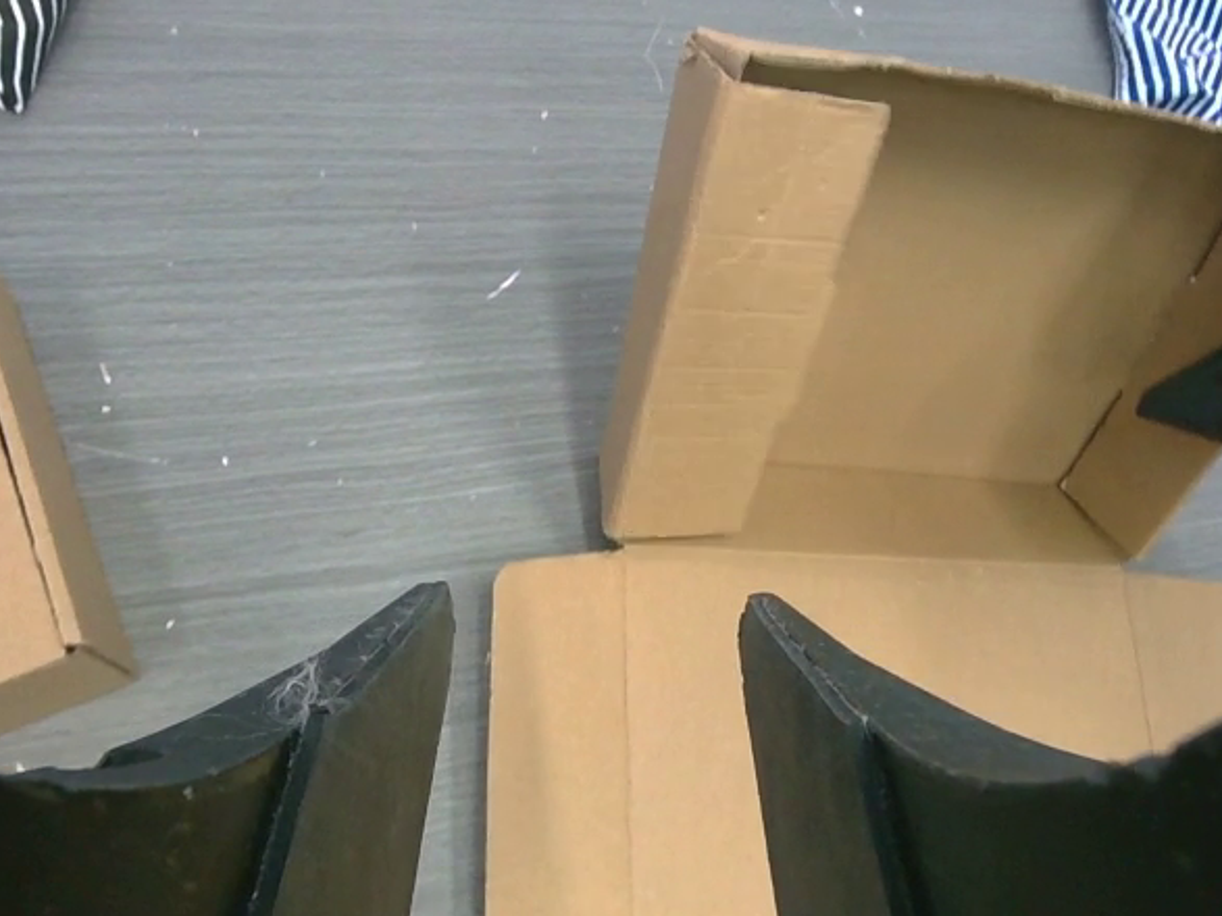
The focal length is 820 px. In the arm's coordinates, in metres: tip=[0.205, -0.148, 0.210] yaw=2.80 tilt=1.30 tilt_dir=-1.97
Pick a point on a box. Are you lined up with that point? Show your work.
Box: at (921, 280)
Going straight down, the gripper lands at: (493, 728)
Gap right in the picture ≈ 0.161 m
Gap up in the picture ≈ 0.180 m
Picture right, in the arm's axes = (cos(yaw), sin(yaw)) = (cos(2.80), sin(2.80)) = (-0.942, 0.335)
Picture up, in the arm's axes = (-sin(yaw), cos(yaw)) = (-0.335, -0.942)
Move = gap right · picture right + gap up · picture up = 0.161 · (-0.942, 0.335) + 0.180 · (-0.335, -0.942) = (-0.212, -0.116) m
Target = tip + move = (0.205, -0.148) + (-0.212, -0.116) = (-0.007, -0.264) m
Distance to move = √((-0.212)² + (-0.116)²) = 0.242 m
Lined up (within 0.02 m)? 0.242 ≥ 0.02, so no
